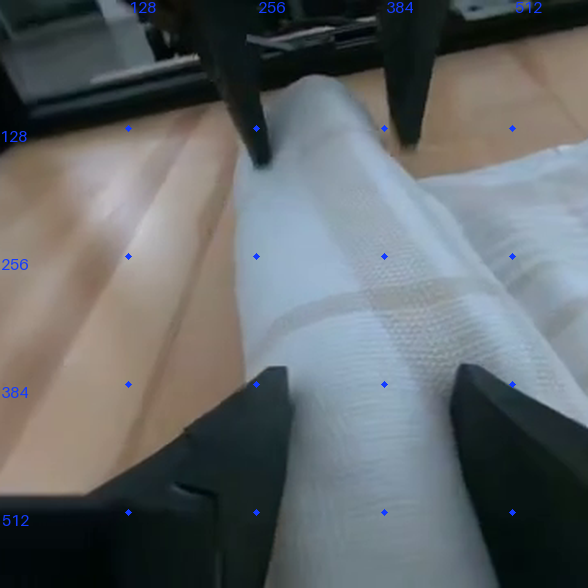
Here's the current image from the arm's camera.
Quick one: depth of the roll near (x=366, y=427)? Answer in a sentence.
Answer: The camera is separated from the roll near (x=366, y=427) by 9.3 cm.
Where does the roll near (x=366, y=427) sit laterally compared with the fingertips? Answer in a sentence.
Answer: The sideways correction needed to align the end effector with the roll near (x=366, y=427) is 0.4 cm left.
